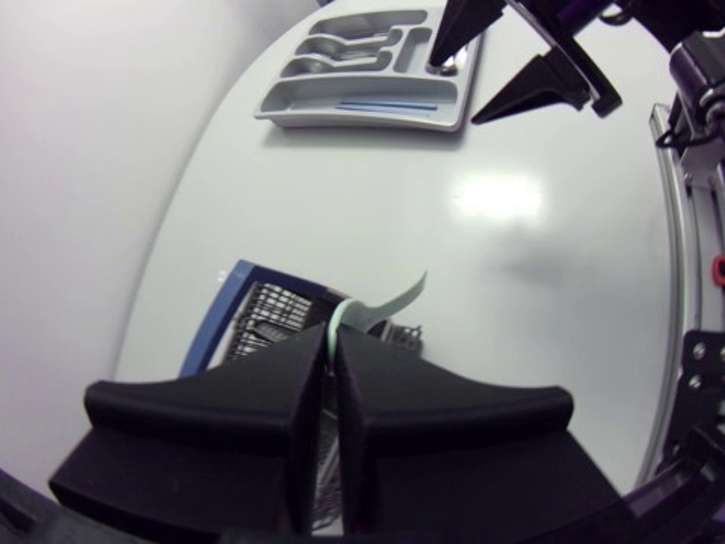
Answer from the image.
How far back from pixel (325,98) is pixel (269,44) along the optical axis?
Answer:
30.3 centimeters
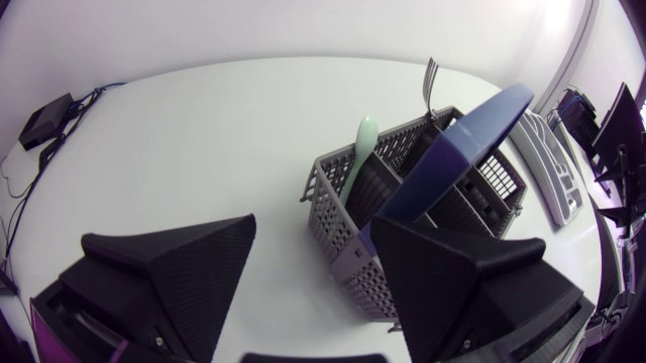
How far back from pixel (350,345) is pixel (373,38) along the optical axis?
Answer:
35.2 centimeters
